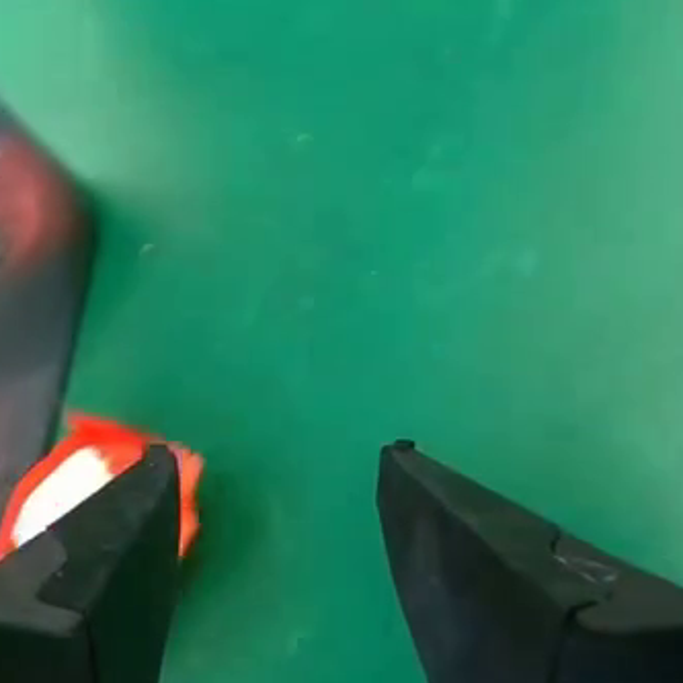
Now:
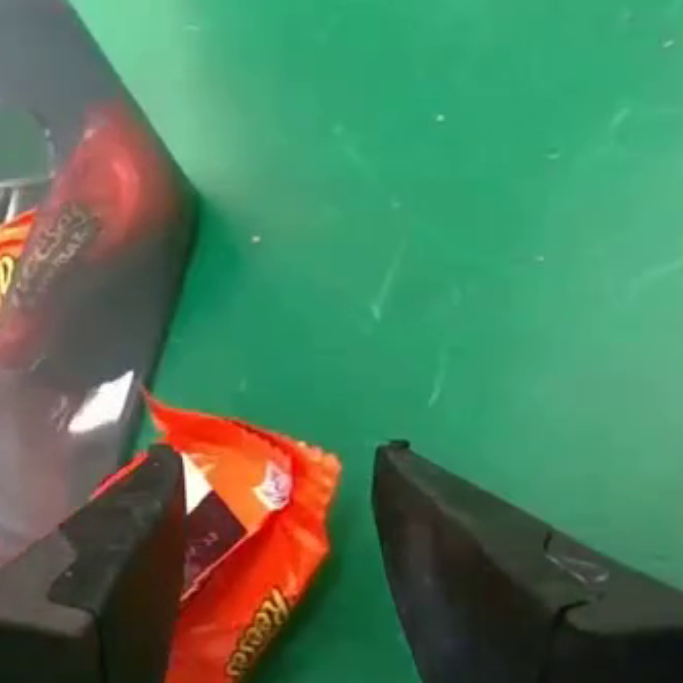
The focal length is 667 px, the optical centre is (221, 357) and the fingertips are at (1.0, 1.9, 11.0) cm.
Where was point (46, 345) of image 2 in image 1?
out of view
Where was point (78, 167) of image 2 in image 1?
out of view
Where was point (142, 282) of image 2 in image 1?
[50, 287]
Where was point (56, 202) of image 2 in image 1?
out of view
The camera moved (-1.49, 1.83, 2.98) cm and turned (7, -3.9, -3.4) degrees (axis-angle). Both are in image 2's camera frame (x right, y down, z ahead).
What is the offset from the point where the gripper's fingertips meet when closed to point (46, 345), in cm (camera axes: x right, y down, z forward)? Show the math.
Same point in image 1: out of view, so can't triangulate
Depth ≈ 13.9 cm
Right of the camera = (x − centre x) × depth ÷ focal length = (46 − 221) × 13.9 ÷ 667 = -3.6 cm
Down from the camera = (y − centre y) × depth ÷ focal length = (345 − 357) × 13.9 ÷ 667 = -0.3 cm
From the fingertips = (right, down, depth) − fingertips = (-3.6, -0.3, 13.9) − (1.0, 1.9, 11.0) = (-4.6, -2.2, 2.9) cm
Between the fingers? no
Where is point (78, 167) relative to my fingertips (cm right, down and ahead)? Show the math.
Same point in image 1: out of view, so can't triangulate
Depth ≈ 14.1 cm
Right of the camera = (x − centre x) × depth ÷ focal length = (78 − 221) × 14.1 ÷ 667 = -3.0 cm
Down from the camera = (y − centre y) × depth ÷ focal length = (167 − 357) × 14.1 ÷ 667 = -4.0 cm
From the fingertips = (right, down, depth) − fingertips = (-3.0, -4.0, 14.1) − (1.0, 1.9, 11.0) = (-4.0, -5.9, 3.1) cm
Between the fingers? no
